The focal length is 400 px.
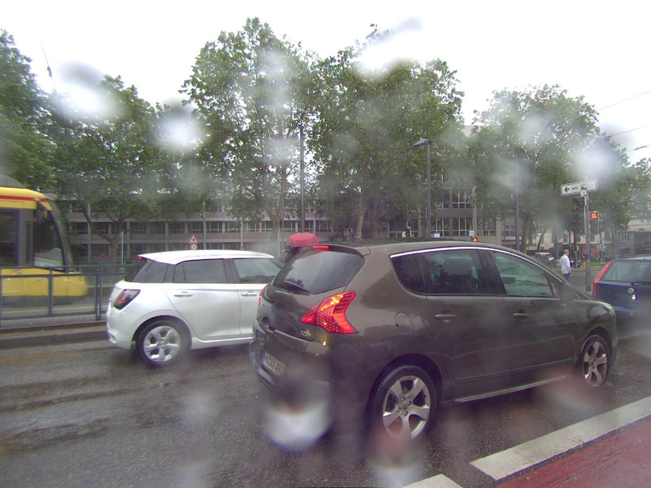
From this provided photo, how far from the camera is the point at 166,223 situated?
60773 millimetres

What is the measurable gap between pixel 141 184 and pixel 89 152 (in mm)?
5799

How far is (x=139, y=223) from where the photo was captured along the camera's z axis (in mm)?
51516

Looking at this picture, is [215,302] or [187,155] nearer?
[215,302]

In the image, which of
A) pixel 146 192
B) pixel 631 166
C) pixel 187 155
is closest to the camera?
pixel 187 155

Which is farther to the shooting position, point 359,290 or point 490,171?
point 490,171

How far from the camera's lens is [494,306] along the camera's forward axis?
352cm

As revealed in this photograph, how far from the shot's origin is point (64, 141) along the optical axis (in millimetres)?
42582

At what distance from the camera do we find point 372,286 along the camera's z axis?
9.99 feet

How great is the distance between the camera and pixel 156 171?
1952 inches

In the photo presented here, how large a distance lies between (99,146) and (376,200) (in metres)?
33.1

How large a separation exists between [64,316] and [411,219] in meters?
50.1

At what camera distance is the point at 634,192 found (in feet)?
220

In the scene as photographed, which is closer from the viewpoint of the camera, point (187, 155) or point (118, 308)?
point (118, 308)

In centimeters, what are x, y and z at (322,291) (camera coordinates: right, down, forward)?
(-2, 33, 289)

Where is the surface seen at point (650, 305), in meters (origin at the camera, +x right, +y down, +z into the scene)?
(5.10, 0.92, 6.07)

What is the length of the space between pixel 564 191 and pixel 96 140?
47.1m

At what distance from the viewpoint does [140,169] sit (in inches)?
1905

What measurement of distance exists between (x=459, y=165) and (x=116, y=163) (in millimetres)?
39463

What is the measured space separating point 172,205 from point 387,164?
33.2 meters

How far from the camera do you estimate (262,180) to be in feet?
116

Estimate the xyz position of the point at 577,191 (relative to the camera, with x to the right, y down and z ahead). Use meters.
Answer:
(10.37, -2.07, 16.01)

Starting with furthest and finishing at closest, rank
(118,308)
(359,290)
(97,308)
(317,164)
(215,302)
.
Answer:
(317,164), (97,308), (215,302), (118,308), (359,290)
